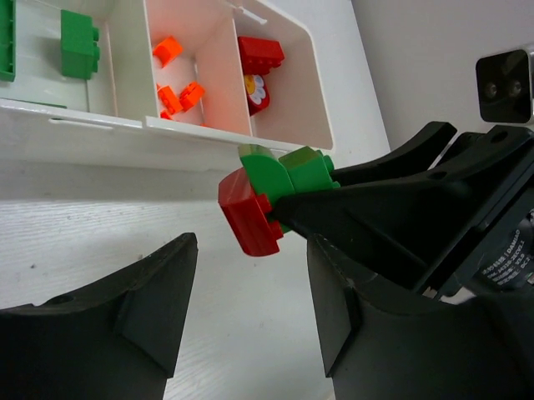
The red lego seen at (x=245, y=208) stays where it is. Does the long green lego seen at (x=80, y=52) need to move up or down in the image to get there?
down

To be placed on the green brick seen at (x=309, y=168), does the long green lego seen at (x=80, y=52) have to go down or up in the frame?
down

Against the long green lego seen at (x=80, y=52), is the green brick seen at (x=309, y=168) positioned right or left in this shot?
right

